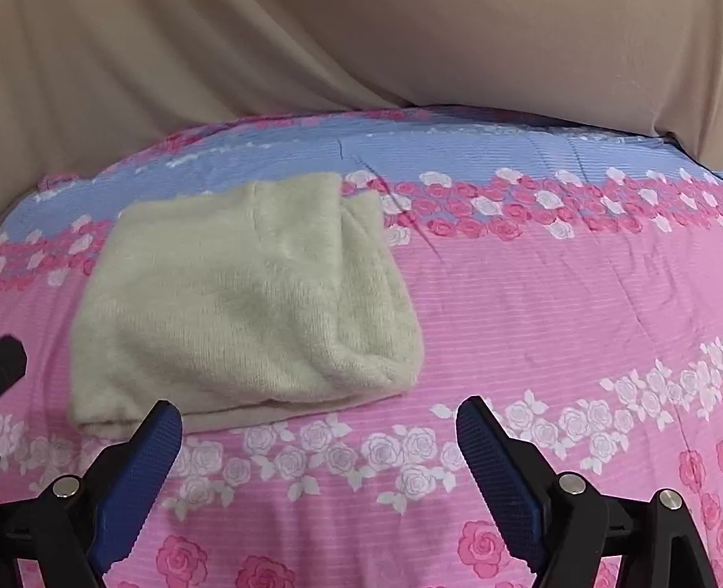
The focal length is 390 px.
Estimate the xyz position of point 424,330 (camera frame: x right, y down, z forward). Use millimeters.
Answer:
(49, 28, 298)

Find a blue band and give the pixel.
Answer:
(444,155)

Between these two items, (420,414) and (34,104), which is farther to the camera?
(34,104)

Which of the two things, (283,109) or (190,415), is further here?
(283,109)

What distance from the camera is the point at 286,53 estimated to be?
0.492 meters

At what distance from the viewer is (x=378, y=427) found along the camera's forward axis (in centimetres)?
24.5

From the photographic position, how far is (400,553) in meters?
0.188

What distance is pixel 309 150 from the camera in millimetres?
497

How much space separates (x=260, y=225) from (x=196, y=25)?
394mm

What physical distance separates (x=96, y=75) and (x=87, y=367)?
0.516 meters

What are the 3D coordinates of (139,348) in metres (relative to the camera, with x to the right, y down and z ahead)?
(-0.137, 0.034, 0.212)

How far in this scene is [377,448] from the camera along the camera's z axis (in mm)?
235

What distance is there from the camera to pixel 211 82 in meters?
0.528

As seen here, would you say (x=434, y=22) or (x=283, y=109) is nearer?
(x=434, y=22)

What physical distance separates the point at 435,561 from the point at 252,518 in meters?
0.113

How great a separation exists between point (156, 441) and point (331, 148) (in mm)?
471

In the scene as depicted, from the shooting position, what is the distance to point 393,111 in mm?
614

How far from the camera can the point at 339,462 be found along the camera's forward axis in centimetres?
22.9
